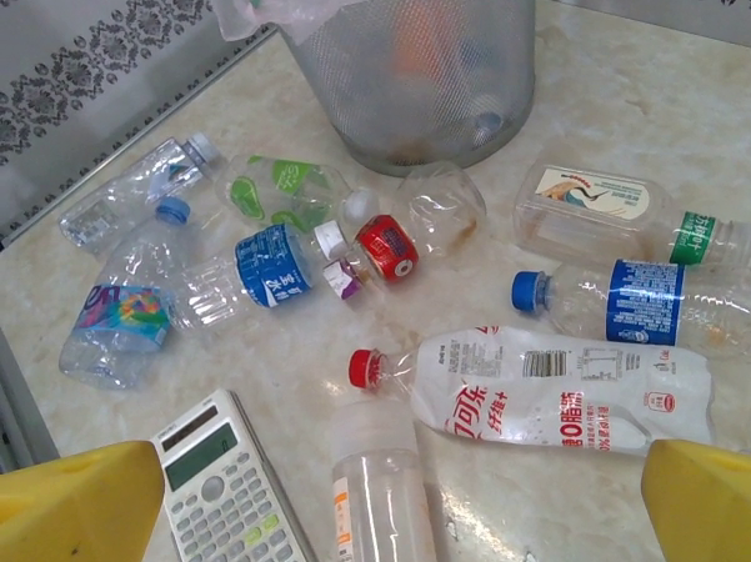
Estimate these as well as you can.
<question>If I flick the green label near (692,240) sideways toward whichever left-or-right border of the image is closest, does it go left or right?
[A] right
[B] left</question>
<answer>[A]</answer>
<question>Would a leftward swipe starting at the bottle near (120,330), as seen by the camera, head toward the calculator?
[A] no
[B] yes</question>
<answer>[A]</answer>
<question>Is 'go left' good advice for getting the gripper to the calculator, judging by the camera view?
[A] yes
[B] no</question>
<answer>[A]</answer>
<question>Would pushing the green label near (692,240) toward the bottle near (120,330) send it rightward in this image?
[A] no
[B] yes</question>
<answer>[A]</answer>
<question>Scanning the photo bottom row first and moving up, which gets encountered later, the calculator or the green label near (692,240)?
[A] the calculator
[B] the green label</question>
<answer>[B]</answer>
